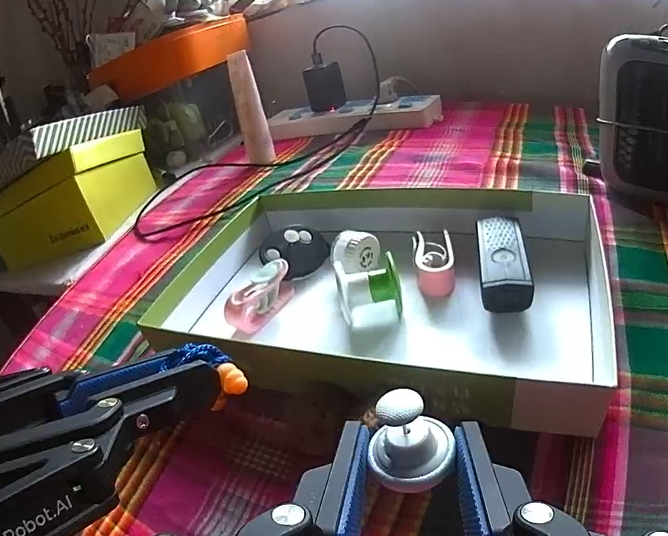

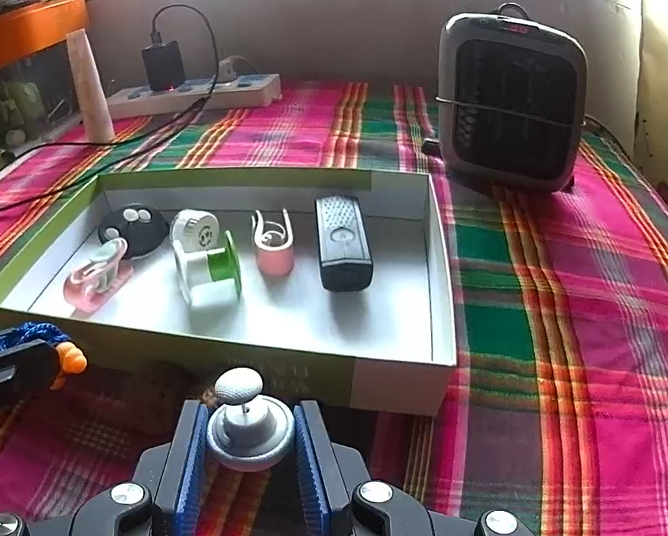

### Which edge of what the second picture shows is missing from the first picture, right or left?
right

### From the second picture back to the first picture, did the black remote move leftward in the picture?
no

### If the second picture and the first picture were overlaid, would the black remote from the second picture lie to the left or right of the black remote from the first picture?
left

